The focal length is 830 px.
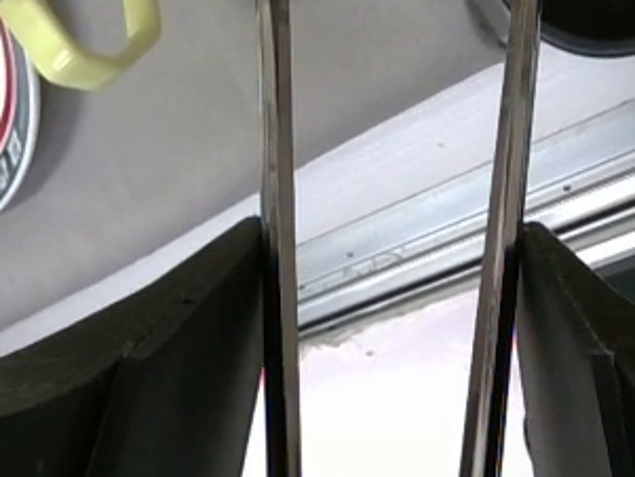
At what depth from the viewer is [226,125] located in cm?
34.4

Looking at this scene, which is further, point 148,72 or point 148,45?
point 148,72

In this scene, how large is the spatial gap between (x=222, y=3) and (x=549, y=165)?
14.1 centimetres

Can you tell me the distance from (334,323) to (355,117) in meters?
0.109

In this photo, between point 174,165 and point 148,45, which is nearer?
point 148,45

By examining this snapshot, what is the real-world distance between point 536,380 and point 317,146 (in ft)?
0.739

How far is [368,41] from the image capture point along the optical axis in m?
0.299

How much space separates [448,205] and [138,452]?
0.262 meters

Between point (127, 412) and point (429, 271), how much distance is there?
11.04 inches

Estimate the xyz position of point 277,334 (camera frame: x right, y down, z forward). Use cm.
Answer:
(-0.6, 1.5, 13.9)

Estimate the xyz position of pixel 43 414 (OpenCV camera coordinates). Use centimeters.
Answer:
(-2.1, 1.3, 6.9)

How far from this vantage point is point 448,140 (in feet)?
1.048

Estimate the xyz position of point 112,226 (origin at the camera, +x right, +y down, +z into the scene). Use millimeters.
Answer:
(-92, -6, 396)

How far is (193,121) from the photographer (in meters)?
0.349

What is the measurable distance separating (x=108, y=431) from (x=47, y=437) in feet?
0.040

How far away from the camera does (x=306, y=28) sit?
1.003 ft

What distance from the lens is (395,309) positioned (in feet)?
1.211

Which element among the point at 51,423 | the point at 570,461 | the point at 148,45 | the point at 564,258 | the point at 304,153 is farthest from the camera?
the point at 304,153

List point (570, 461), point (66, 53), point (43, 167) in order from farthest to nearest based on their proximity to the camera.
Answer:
1. point (43, 167)
2. point (66, 53)
3. point (570, 461)

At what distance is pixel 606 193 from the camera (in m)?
0.315

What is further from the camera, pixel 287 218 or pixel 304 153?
pixel 304 153

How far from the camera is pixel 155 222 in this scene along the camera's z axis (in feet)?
1.263

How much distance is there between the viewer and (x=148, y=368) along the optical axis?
0.089 m
